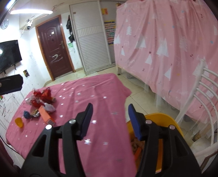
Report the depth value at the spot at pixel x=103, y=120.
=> 0.176 m
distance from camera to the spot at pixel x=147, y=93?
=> 1.262 m
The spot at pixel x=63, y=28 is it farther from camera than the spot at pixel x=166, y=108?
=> yes
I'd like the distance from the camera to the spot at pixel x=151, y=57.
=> 0.929 m
